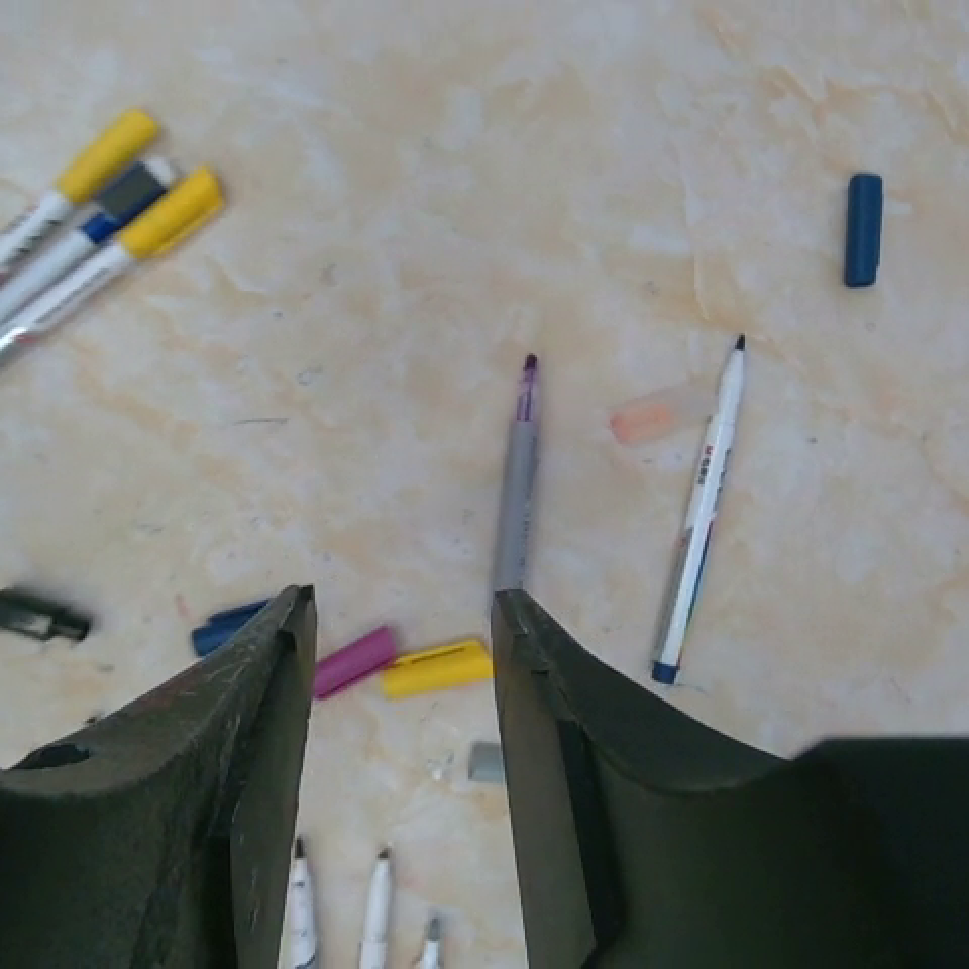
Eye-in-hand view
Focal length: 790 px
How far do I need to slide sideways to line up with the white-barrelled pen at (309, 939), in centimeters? 3.9 centimeters to the left
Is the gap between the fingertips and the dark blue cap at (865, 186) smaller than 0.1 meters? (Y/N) N
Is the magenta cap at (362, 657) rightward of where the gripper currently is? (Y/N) N
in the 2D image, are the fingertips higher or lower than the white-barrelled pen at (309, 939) higher
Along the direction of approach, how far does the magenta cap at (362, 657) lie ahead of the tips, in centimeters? about 5.7 centimeters
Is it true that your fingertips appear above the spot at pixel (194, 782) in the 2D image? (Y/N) Y
